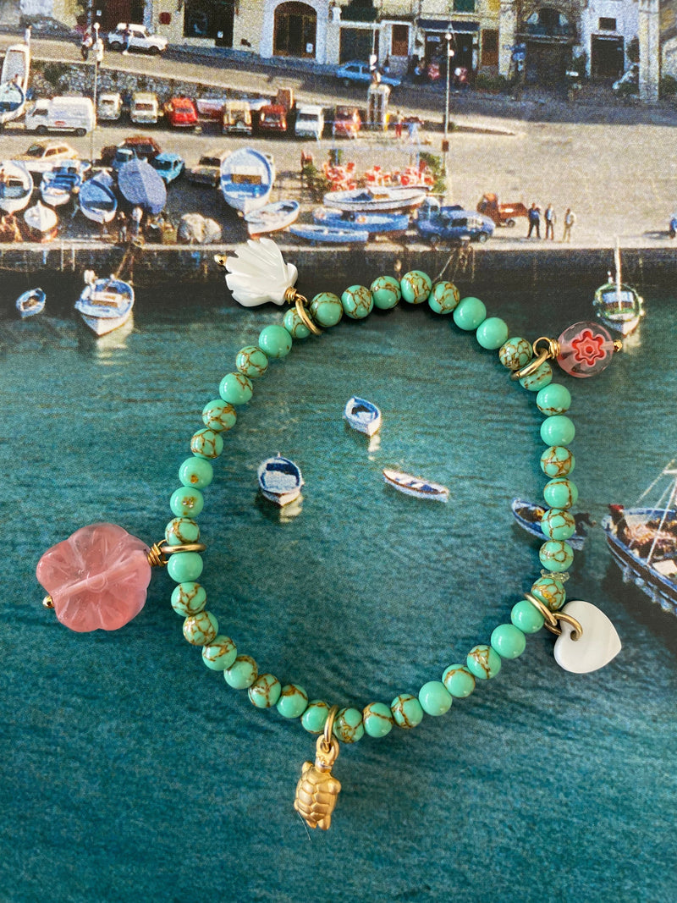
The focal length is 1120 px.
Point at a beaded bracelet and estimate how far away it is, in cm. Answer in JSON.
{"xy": [123, 560], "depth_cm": 15.2}
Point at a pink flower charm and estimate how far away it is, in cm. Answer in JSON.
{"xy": [96, 577], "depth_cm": 15.1}
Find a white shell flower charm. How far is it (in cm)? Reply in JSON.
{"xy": [259, 273], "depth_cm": 16.0}
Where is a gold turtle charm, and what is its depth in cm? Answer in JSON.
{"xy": [320, 780], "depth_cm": 14.7}
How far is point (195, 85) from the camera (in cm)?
16.6
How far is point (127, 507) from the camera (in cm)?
15.8
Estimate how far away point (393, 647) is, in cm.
15.6
